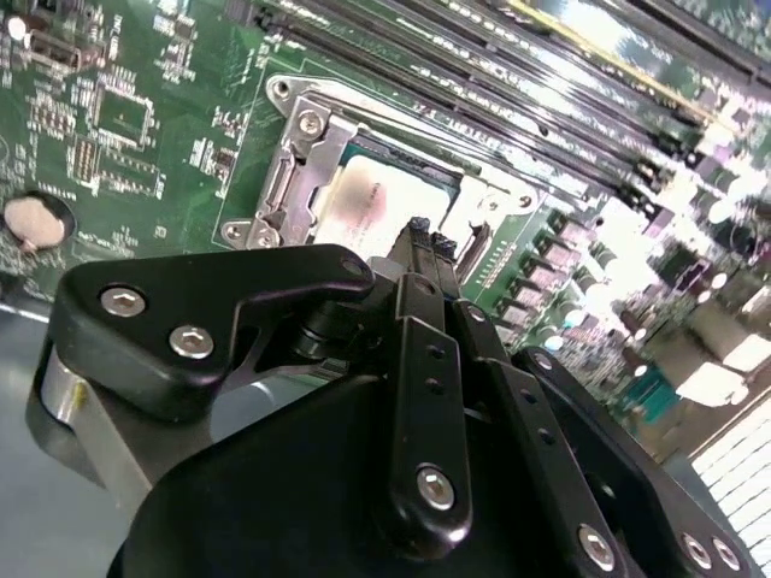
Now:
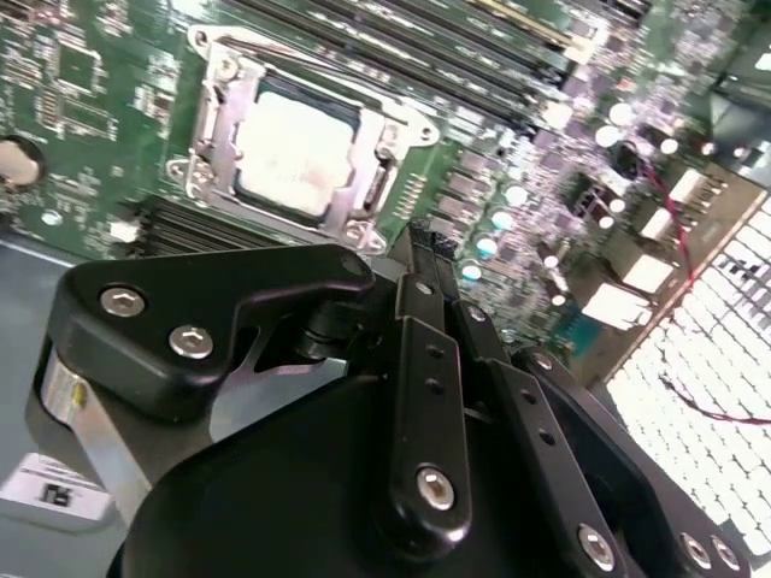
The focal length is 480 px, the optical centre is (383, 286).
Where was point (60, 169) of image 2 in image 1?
[91, 228]
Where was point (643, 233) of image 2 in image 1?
[744, 309]
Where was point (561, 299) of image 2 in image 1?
[643, 369]
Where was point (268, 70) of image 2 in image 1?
[359, 129]
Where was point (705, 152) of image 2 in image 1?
out of view
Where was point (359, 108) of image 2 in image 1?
[459, 175]
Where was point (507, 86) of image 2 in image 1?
[620, 154]
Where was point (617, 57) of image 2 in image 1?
[740, 129]
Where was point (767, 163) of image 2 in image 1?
out of view
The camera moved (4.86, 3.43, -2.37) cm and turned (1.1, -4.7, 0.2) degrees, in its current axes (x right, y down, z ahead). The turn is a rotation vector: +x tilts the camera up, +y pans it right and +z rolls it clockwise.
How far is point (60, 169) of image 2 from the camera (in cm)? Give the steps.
Same point in image 1: (91, 228)
Lens distortion: small
Corrected for the turn = (91, 228) rotated by (-1.1, 4.7, -0.2) degrees = (143, 241)
Disparity in x = 143 − 60 = 83 px
Pixels from centre = 143 − 383 = -240 px
Depth = (focal length × move right − pixels from centre × move ahead) / disparity = (480 × 4.86 − (-240) × (-2.37)) / 83 = (2332.8 − 568.8) / 83 = 1764 / 83 = 21.3 cm
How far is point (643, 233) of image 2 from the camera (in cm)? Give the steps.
Same point in image 1: (744, 309)
Lens distortion: small
Corrected for the turn = (744, 309) rotated by (-1.1, 4.7, -0.2) degrees = (810, 319)
Disparity in x = 810 − 643 = 167 px
Pixels from centre = 810 − 383 = 427 px
Depth = (focal length × move right − pixels from centre × move ahead) / disparity = (480 × 4.86 − 427 × (-2.37)) / 167 = (2332.8 − (-1011.99)) / 167 = 3344.79 / 167 = 20.0 cm
